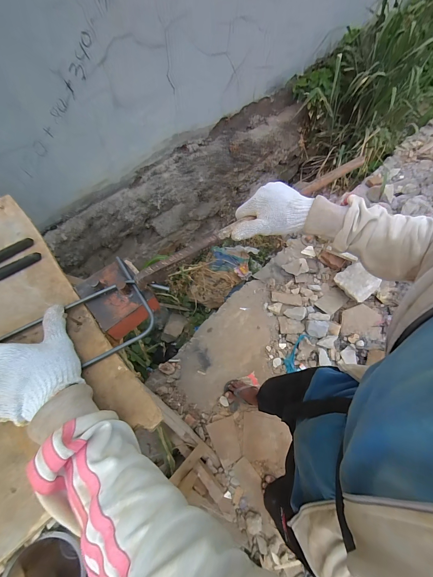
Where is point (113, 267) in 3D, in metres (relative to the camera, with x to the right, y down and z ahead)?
(-0.175, -0.035, 0.426)

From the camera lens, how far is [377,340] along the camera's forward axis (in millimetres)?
1305

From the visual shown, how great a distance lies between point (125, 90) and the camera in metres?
1.049

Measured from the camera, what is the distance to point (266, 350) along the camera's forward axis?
1364mm

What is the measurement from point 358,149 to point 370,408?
253.3 centimetres

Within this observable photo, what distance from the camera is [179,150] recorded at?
1.456m

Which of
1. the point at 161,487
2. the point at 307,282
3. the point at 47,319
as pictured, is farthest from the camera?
the point at 307,282

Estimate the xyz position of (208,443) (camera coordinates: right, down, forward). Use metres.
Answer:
(-0.038, 0.711, 1.155)

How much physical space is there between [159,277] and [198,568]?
0.311m

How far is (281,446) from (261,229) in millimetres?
1137

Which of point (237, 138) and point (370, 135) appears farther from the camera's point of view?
point (370, 135)

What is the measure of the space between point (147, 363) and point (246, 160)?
4.990 feet

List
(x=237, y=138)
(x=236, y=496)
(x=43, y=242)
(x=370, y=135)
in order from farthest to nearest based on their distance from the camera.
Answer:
(x=370, y=135), (x=237, y=138), (x=236, y=496), (x=43, y=242)

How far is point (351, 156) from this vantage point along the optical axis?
86.51 inches

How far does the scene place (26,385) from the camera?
0.293 m

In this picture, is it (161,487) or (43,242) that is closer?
(161,487)

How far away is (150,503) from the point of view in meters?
0.222

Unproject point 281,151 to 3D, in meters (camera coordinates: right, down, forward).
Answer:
(0.522, -1.104, 2.030)

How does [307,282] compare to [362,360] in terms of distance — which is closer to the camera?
[362,360]

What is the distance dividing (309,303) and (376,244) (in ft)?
3.609

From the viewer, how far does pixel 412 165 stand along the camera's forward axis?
199.7 centimetres

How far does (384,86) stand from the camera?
1906 millimetres

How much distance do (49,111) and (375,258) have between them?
1194 millimetres
